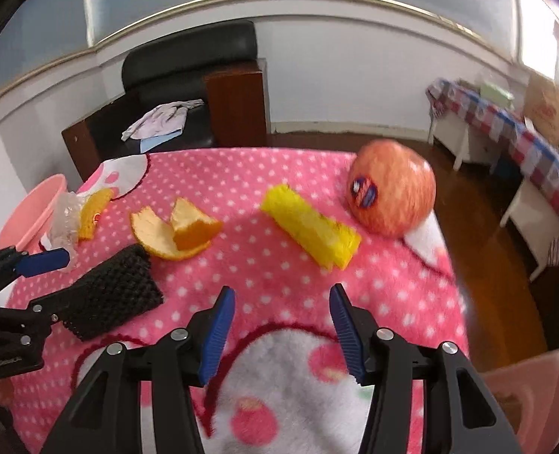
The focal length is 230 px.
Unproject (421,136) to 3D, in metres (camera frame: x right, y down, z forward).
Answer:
(1.071, -0.692, 1.407)

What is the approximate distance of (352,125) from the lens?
1415 mm

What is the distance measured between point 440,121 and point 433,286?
1.683 metres

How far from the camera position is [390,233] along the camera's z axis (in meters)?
0.172

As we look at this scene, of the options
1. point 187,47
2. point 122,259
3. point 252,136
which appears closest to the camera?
point 122,259

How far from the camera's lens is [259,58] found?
40.11 inches

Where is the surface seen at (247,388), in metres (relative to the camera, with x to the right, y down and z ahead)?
(-0.020, 0.098, 0.114)

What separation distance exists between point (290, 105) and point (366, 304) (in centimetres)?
145.7

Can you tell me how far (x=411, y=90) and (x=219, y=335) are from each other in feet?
5.656

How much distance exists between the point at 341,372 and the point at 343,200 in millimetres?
159

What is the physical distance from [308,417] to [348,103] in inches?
61.96

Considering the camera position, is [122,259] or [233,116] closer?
[122,259]

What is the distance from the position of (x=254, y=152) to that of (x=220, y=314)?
0.226m

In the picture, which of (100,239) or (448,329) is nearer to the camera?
(448,329)

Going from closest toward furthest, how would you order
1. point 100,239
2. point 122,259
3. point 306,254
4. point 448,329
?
point 448,329 → point 122,259 → point 306,254 → point 100,239

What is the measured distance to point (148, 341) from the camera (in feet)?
0.443

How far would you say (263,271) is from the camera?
17.7cm

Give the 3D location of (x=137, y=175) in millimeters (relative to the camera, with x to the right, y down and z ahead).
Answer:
(-208, -77, 287)

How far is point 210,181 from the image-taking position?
259 mm

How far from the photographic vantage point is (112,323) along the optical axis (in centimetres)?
13.2

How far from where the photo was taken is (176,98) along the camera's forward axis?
3.205ft

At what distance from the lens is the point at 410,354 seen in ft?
0.199

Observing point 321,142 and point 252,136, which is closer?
point 252,136
